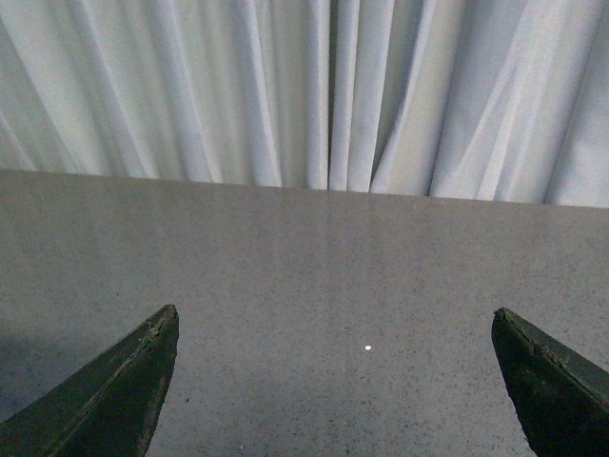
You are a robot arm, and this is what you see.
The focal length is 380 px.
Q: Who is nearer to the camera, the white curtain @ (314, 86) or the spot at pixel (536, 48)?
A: the spot at pixel (536, 48)
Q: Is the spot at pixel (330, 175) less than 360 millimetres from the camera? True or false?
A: false
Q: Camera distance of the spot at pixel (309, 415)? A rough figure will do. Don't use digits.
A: three hundred twenty-six millimetres
